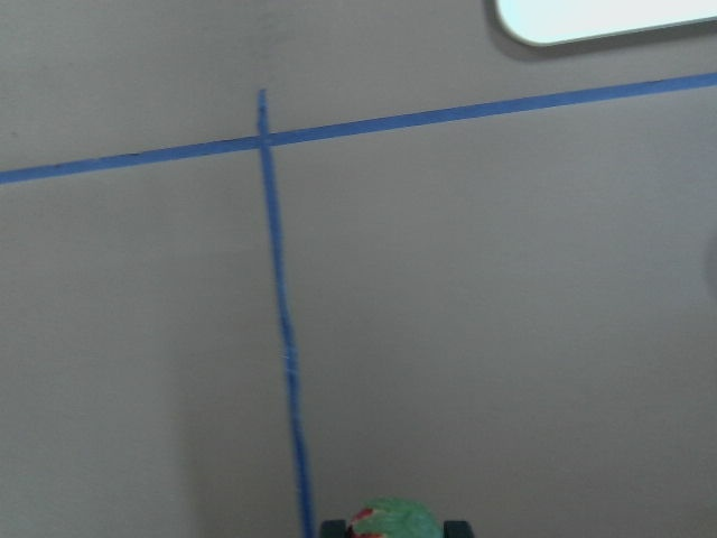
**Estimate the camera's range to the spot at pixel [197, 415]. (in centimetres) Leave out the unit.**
40.1

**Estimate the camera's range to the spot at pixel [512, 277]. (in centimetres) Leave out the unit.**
39.7

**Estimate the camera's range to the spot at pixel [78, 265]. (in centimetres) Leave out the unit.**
40.3

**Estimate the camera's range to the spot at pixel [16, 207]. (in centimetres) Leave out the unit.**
40.5

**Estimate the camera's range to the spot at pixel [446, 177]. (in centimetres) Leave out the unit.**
39.8

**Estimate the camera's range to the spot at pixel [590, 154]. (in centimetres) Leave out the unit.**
39.6

